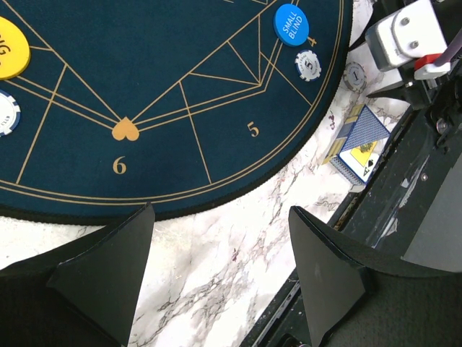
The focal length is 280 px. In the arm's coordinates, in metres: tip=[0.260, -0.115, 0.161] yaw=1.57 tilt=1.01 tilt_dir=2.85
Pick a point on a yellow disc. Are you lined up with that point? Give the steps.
Yellow disc: at (15, 50)
Spot straight below the gripper: (166, 206)
Gap right in the picture ~ -0.126 m
Gap up in the picture ~ 0.126 m
Picture right, in the arm's axes = (cos(yaw), sin(yaw)) = (cos(1.57), sin(1.57)) = (0.001, 1.000)
Picture up, in the arm's axes = (-sin(yaw), cos(yaw)) = (-1.000, 0.001)
Move = gap right * picture right + gap up * picture up = -0.126 * (0.001, 1.000) + 0.126 * (-1.000, 0.001) = (-0.126, -0.126) m
Goal = tip + move = (0.260, -0.115) + (-0.126, -0.126) = (0.134, -0.241) m
Distance to move = sqrt((-0.126)**2 + (-0.126)**2) = 0.178 m
Lined up (within 0.02 m)? 0.178 >= 0.02, so no
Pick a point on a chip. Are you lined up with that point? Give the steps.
Chip: at (10, 111)
Spot straight below the gripper: (166, 206)
Gap right in the picture ~ -0.128 m
Gap up in the picture ~ 0.077 m
Picture right, in the arm's axes = (cos(yaw), sin(yaw)) = (cos(1.57), sin(1.57)) = (0.001, 1.000)
Picture up, in the arm's axes = (-sin(yaw), cos(yaw)) = (-1.000, 0.001)
Move = gap right * picture right + gap up * picture up = -0.128 * (0.001, 1.000) + 0.077 * (-1.000, 0.001) = (-0.077, -0.128) m
Goal = tip + move = (0.260, -0.115) + (-0.077, -0.128) = (0.183, -0.243) m
Distance to move = sqrt((-0.077)**2 + (-0.128)**2) = 0.149 m
Lined up (within 0.02 m)? 0.149 >= 0.02, so no
